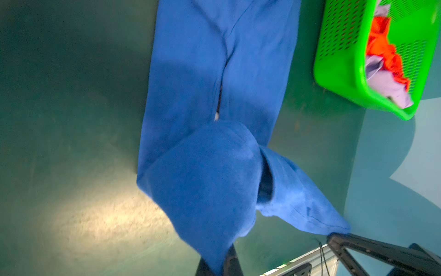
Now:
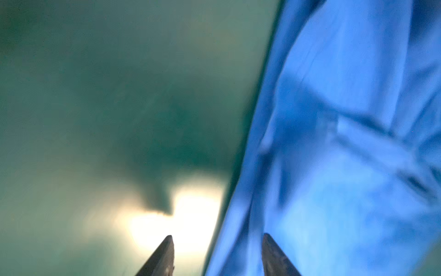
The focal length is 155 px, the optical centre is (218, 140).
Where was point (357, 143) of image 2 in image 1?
out of view
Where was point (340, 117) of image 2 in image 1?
out of view
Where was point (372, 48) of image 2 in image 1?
out of view
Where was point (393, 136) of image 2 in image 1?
out of view
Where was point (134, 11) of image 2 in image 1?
out of view
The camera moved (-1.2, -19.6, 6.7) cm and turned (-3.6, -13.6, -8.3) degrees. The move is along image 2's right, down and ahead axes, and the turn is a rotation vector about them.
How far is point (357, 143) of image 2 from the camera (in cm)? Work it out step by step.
Same point in image 1: out of view, so can't triangulate
Estimated depth: about 10.6 cm
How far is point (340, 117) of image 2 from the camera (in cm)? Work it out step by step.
Same point in image 1: out of view, so can't triangulate
Estimated depth: about 10.3 cm
